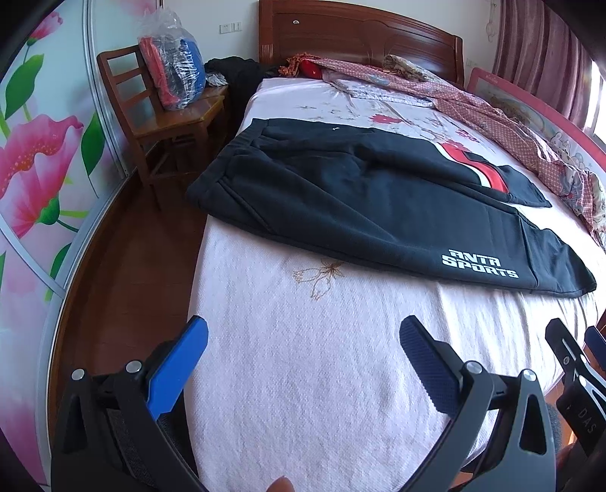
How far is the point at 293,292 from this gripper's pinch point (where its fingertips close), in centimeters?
8.9

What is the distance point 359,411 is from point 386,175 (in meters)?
0.329

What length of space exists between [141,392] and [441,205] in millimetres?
390

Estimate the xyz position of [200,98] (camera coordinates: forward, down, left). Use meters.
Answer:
(0.915, -0.804, 0.527)

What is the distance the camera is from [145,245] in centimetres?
90.0

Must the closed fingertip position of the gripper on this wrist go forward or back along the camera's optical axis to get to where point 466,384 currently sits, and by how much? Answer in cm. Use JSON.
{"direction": "back", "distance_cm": 7.5}

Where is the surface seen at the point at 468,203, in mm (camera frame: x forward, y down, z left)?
(321, -89, -285)

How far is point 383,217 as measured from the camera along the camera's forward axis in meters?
0.280

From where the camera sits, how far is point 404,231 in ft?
0.880

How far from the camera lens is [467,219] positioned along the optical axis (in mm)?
295

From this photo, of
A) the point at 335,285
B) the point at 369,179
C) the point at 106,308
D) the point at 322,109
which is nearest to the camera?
the point at 335,285

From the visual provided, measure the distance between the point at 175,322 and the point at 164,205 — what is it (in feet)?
2.239

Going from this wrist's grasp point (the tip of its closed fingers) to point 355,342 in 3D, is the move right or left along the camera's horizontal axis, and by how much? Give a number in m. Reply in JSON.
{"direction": "right", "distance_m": 0.046}

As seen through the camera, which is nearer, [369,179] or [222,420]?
[222,420]

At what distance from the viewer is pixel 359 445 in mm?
133

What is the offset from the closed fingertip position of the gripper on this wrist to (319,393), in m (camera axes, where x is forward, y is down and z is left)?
(0.031, 0.075, -0.014)

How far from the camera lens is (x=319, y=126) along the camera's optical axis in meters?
0.444

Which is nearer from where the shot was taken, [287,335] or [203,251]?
[287,335]

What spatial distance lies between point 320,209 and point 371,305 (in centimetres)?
11.9

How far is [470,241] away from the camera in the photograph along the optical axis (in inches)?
10.42

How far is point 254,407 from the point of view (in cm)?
15.2

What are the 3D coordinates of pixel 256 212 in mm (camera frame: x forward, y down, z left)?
(257, -47, 52)

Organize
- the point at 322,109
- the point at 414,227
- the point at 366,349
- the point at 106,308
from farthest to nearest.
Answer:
the point at 106,308
the point at 322,109
the point at 414,227
the point at 366,349

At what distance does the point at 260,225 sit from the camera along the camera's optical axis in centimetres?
25.3

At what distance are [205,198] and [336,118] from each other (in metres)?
0.445

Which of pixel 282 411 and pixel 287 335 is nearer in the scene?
pixel 282 411
